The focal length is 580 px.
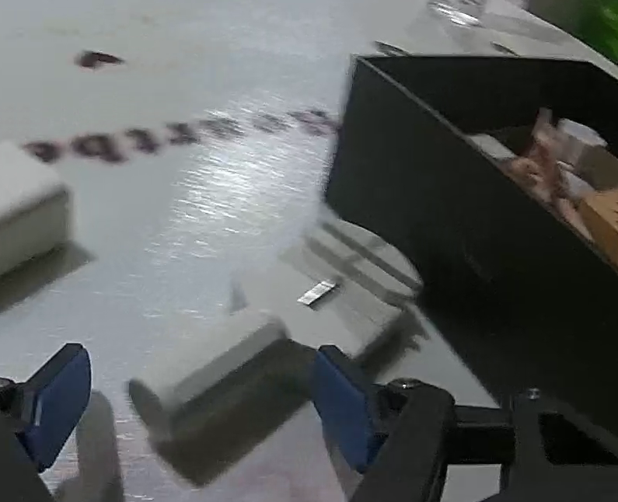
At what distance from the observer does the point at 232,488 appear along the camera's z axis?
0.485ft

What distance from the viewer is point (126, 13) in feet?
1.294

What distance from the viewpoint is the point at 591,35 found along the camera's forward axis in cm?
176.9

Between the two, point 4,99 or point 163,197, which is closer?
point 163,197

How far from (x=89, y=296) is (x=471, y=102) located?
20.3 cm

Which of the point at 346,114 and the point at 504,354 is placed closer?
the point at 504,354

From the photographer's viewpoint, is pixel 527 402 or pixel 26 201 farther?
pixel 26 201

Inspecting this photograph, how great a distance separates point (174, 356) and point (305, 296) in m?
0.050

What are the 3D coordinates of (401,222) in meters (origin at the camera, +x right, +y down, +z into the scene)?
(0.035, -0.010, 0.218)

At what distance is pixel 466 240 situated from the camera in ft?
0.628

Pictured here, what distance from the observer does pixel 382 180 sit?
22.3cm

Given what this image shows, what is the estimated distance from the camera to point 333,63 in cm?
39.3

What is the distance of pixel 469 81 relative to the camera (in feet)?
0.883

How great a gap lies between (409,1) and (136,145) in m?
0.429

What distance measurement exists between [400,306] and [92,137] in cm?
16.7

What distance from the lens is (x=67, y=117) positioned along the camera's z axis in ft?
0.881

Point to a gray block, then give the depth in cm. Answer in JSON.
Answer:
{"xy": [219, 366], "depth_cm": 14.3}

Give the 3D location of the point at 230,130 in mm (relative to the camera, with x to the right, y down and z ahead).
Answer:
(-39, -61, 290)
